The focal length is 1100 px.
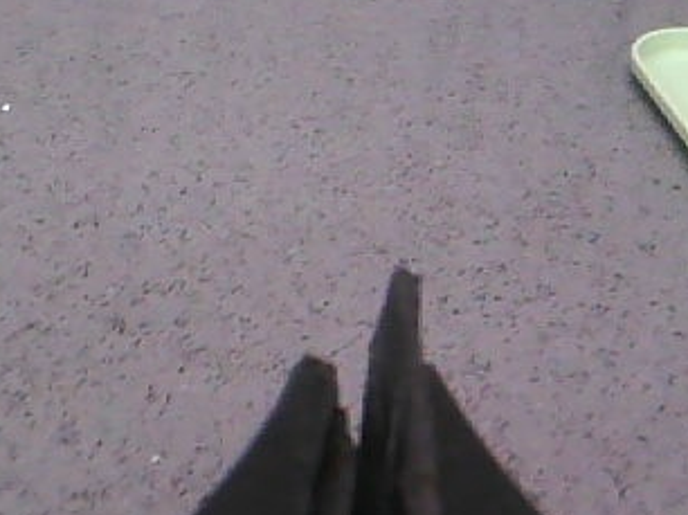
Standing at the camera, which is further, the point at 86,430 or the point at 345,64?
the point at 345,64

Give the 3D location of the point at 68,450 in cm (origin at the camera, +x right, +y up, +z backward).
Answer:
(-7.9, -5.5, -32.5)

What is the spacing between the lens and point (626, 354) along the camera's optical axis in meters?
0.364

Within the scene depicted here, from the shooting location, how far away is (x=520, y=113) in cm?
49.7

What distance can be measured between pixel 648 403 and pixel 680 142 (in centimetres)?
17.2

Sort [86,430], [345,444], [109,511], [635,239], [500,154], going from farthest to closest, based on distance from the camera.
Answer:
[500,154] > [635,239] > [86,430] > [109,511] > [345,444]

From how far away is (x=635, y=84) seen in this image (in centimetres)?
52.3

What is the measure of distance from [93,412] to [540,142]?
0.232 m

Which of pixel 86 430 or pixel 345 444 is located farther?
pixel 86 430

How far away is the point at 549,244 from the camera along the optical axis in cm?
41.4

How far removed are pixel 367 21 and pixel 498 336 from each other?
25.6 centimetres

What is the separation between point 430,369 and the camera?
0.110 meters

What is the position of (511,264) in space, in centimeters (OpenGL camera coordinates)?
(6.1, -0.2, -40.3)

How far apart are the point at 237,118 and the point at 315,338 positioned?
0.153m

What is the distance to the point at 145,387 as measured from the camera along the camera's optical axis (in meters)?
0.346

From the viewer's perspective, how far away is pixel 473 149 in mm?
469

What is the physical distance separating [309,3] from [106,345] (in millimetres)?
287

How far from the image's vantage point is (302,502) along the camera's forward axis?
8.6 cm

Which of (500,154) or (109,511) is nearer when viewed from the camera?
(109,511)

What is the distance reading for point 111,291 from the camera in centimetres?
38.4

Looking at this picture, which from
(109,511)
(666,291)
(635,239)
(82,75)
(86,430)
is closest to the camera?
(109,511)

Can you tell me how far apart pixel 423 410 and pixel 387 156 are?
36.6 centimetres

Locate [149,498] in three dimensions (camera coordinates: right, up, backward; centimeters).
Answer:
(-5.3, -6.6, -31.1)
